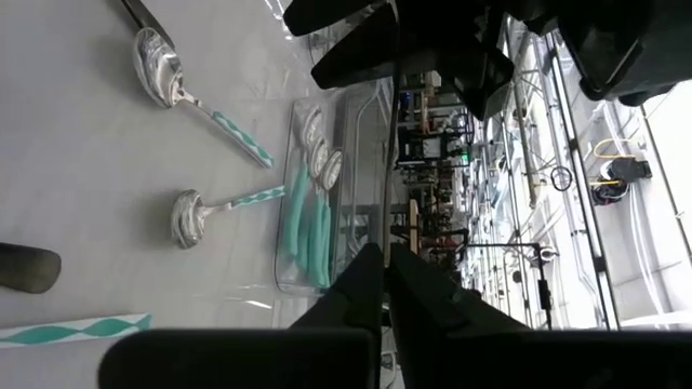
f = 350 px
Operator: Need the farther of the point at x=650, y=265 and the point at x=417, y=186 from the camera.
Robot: The point at x=417, y=186
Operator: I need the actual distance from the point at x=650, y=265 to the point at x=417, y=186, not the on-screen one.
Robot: 2.09 m
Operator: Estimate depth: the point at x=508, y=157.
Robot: 3.66 m
